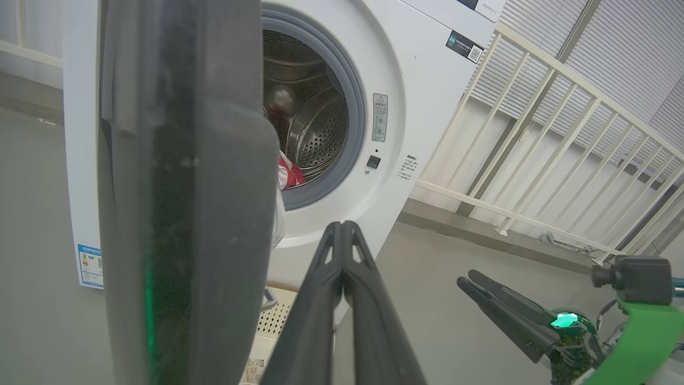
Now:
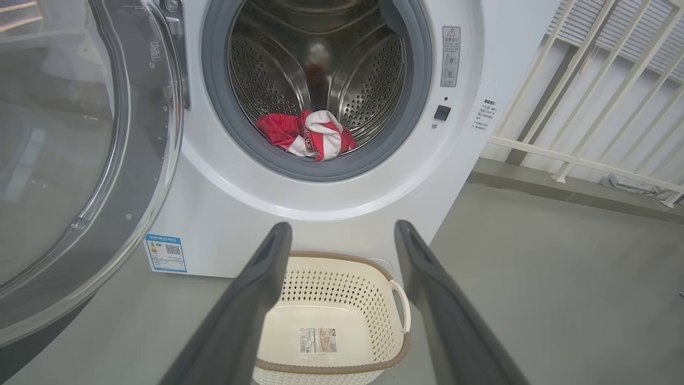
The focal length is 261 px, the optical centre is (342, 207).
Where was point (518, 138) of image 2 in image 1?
[467, 192]
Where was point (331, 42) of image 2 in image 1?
[294, 90]
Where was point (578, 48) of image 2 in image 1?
[516, 120]
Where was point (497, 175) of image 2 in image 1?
[448, 224]
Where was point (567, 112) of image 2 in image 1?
[508, 173]
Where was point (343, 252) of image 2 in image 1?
[281, 281]
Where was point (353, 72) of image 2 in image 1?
[312, 118]
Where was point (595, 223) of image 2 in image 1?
[532, 275]
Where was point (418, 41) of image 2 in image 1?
[353, 102]
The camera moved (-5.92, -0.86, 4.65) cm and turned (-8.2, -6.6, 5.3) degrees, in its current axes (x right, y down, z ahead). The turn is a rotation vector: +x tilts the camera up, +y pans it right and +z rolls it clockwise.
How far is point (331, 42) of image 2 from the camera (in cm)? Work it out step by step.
In image 1: (294, 90)
Lens distortion: small
Without the rotation = (294, 90) rotated by (8.2, 6.6, -5.3) degrees = (309, 48)
Disparity in x = 309 - 331 = -22 px
Pixels from centre = 309 - 342 = -33 px
Depth = (focal length × move right - pixels from centre × move ahead) / disparity = (261 × (-5.92) - (-33) × 4.65) / (-22) = (-1545.12 - (-153.45)) / (-22) = -1391.67 / (-22) = 63.3 cm
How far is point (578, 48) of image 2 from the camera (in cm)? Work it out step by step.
In image 1: (516, 120)
Lens distortion: too large to triangulate
Estimated depth ≈ 123.8 cm
